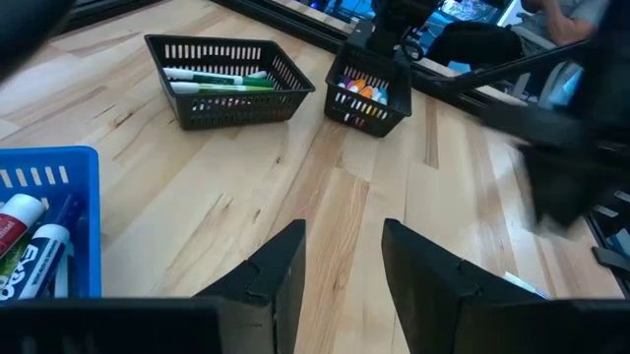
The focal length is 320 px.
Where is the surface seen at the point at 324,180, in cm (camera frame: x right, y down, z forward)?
(0.8, 0.0, 34.0)

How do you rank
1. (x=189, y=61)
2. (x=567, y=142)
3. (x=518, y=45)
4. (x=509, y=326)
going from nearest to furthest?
1. (x=509, y=326)
2. (x=567, y=142)
3. (x=189, y=61)
4. (x=518, y=45)

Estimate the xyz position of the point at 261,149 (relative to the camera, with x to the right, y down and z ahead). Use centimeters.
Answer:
(-6.0, -3.2, 34.3)

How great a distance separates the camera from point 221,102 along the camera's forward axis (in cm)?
31.5

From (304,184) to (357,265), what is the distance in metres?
0.098

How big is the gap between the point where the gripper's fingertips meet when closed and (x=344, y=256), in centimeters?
17.9

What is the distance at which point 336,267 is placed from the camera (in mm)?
271

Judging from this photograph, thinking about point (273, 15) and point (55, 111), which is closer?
point (55, 111)

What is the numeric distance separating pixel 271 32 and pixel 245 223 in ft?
1.337

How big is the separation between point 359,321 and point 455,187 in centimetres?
23.6

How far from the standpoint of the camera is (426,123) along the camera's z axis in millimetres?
499

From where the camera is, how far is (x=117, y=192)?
25.7 centimetres

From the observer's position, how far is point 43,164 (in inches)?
7.88

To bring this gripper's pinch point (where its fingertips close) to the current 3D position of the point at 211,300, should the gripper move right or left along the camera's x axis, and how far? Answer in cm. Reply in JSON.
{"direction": "left", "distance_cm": 2.2}

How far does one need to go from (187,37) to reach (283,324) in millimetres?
366

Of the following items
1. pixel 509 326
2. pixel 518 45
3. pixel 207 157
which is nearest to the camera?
pixel 509 326

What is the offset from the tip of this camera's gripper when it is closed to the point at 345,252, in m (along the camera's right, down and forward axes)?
(0.015, 0.045, 0.175)

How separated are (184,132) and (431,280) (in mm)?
309

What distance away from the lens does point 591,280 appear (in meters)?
0.361

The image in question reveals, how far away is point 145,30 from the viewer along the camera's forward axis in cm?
43.4

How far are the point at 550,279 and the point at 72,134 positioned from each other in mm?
497

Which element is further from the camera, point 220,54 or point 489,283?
point 220,54

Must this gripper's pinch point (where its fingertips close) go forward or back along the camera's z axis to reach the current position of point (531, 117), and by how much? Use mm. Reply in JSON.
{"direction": "forward", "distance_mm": 94}

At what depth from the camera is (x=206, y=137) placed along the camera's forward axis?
1.083 feet

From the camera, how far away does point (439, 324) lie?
2.68 inches

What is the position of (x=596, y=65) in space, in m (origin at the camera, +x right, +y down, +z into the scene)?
(0.185, -0.076, 0.210)

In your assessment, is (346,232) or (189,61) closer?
(346,232)
